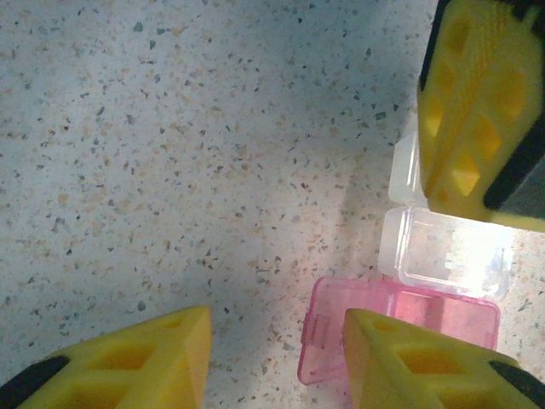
Seen from the camera, of point (109,119) and point (359,345) the further one is point (109,119).
The depth of point (303,100) is 0.137m.
The distance from the camera to point (204,25) is 0.136m.
From the viewpoint of this photo, point (283,163) is 0.133m away.
